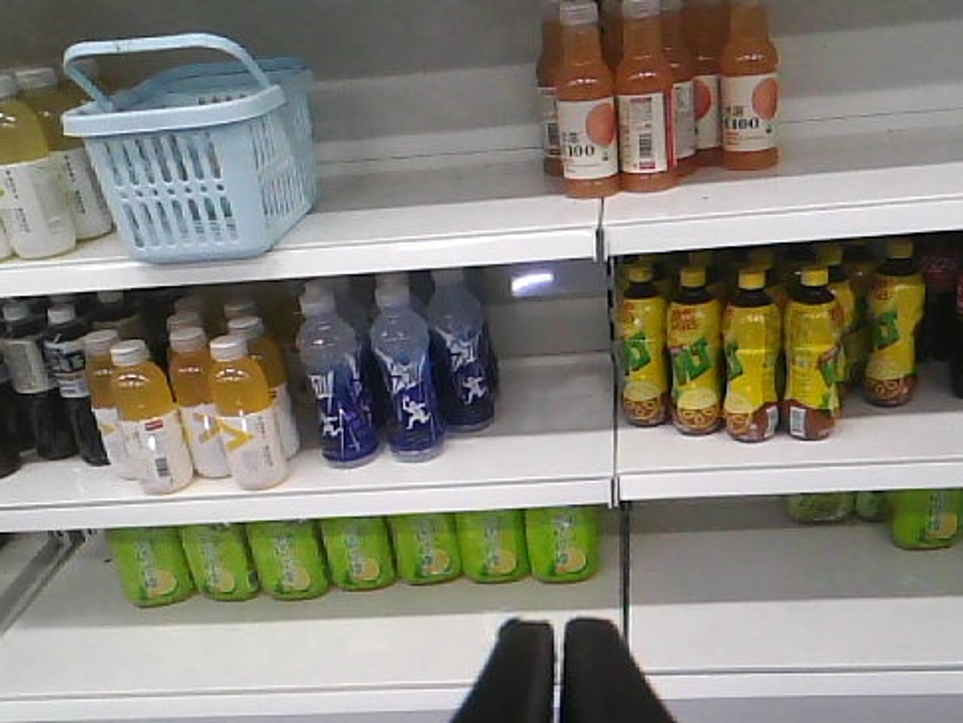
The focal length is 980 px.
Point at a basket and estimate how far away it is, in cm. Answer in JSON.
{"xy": [199, 153], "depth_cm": 95.9}
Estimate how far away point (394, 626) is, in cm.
121.2
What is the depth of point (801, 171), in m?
1.123
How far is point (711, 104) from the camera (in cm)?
116.1
